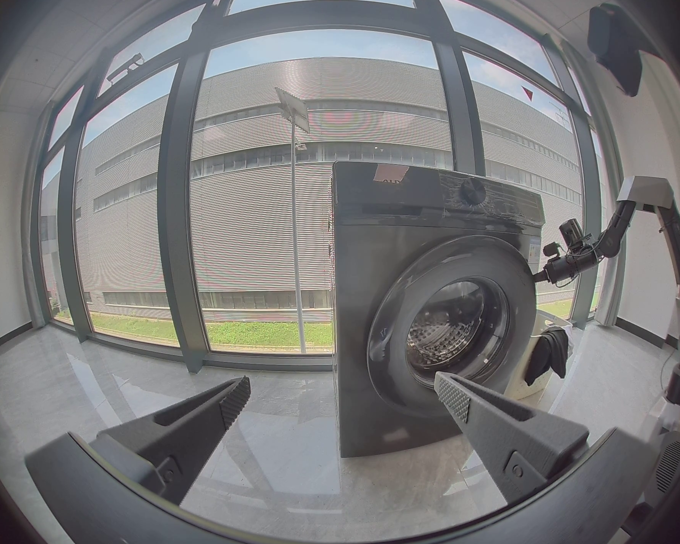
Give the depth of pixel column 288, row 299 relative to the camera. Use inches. The camera is 39.6 inches from pixel column 288, row 299.
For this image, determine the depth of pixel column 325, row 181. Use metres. 0.894 metres or so.
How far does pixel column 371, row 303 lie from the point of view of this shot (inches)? Maybe 15.7 inches.
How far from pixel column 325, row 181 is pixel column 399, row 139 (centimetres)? Roughly 43.3 centimetres in a straight line.
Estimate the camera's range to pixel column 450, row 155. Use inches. I'd say 34.8 inches.
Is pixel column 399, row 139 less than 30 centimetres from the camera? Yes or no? No
